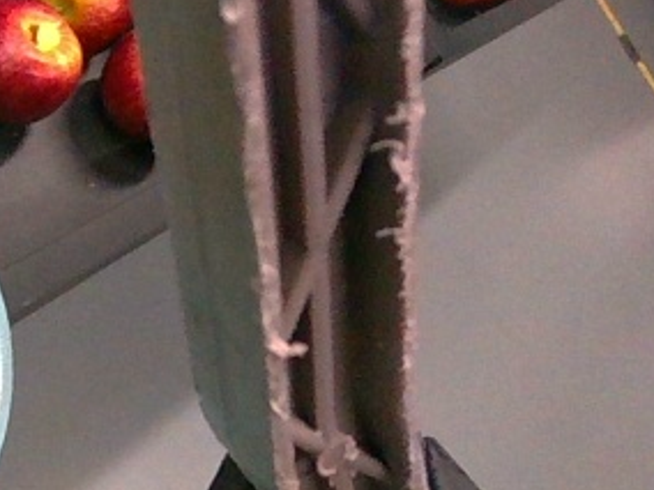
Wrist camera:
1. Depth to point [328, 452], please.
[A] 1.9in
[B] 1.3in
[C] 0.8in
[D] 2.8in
D
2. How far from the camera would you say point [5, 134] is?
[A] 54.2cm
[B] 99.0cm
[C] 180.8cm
A
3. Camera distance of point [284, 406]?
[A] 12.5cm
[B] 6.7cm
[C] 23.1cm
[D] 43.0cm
B
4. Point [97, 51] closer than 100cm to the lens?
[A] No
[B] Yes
B
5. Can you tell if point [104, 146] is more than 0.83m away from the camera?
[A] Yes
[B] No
B
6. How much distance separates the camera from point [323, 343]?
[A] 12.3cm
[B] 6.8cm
B
